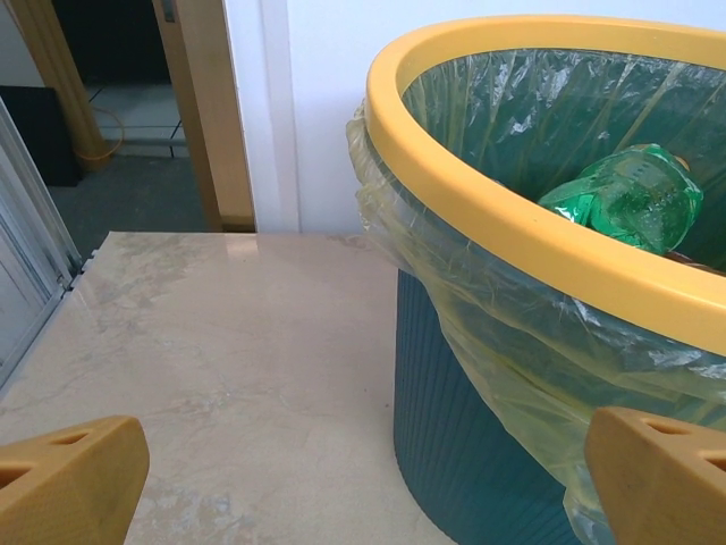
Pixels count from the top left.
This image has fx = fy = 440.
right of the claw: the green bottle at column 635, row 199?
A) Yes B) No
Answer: A)
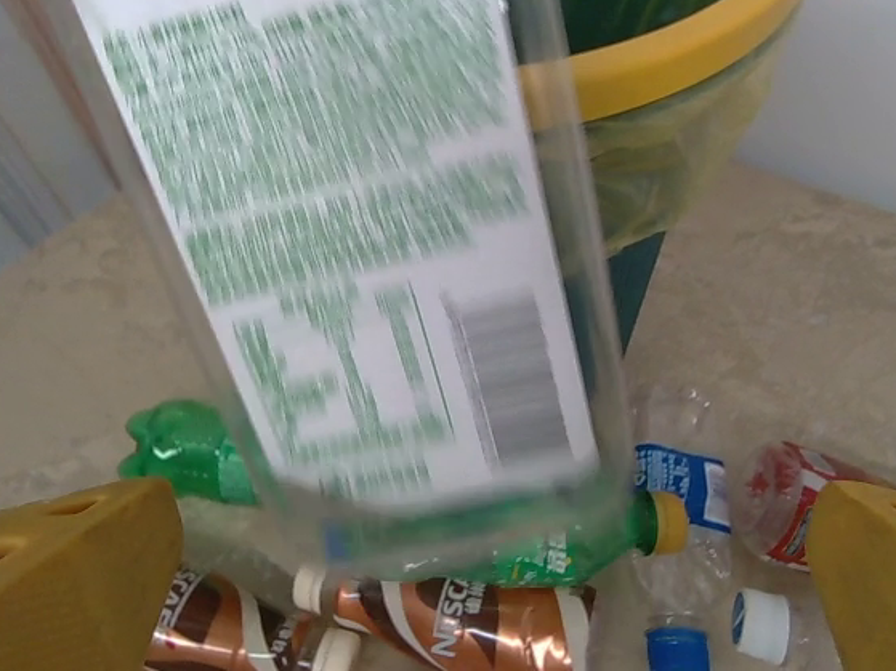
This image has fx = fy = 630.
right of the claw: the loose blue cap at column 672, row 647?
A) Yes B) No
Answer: A)
